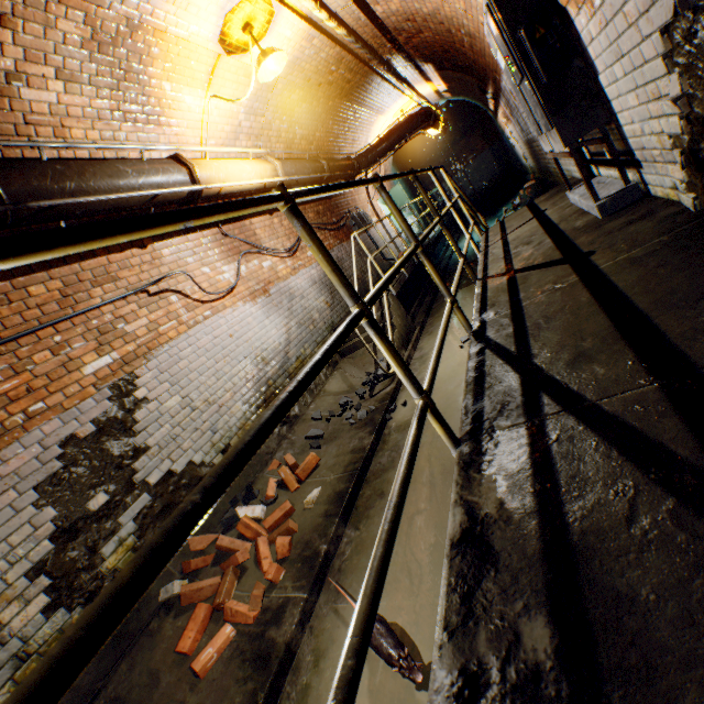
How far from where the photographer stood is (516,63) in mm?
2680

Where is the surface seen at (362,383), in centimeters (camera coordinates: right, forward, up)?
(17, 557, -50)

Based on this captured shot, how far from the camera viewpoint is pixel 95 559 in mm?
2908

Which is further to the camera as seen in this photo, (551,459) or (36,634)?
(36,634)

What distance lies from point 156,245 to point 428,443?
4.05 metres

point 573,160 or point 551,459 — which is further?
point 573,160

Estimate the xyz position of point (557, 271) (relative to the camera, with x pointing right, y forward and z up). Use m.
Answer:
(1.45, 2.48, 0.57)

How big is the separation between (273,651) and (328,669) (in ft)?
1.41

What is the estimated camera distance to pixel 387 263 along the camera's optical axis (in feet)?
36.6

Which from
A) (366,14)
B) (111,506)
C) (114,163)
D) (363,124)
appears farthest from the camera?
(363,124)

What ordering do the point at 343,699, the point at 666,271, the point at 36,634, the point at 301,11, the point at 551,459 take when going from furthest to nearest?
the point at 301,11, the point at 36,634, the point at 666,271, the point at 551,459, the point at 343,699

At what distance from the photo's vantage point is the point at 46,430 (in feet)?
9.85

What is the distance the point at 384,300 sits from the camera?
6.11 m

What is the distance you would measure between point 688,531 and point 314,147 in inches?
353

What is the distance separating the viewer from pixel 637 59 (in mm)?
1795

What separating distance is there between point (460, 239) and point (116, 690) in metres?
15.0

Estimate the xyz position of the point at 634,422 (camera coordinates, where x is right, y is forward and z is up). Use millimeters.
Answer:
(870, 1085, -219)

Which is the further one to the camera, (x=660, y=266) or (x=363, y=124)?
(x=363, y=124)

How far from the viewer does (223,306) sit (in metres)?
5.11

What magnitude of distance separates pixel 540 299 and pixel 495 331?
0.35m

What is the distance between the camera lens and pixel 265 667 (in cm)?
227

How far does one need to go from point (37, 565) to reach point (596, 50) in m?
5.21

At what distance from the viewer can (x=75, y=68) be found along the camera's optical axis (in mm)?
3170
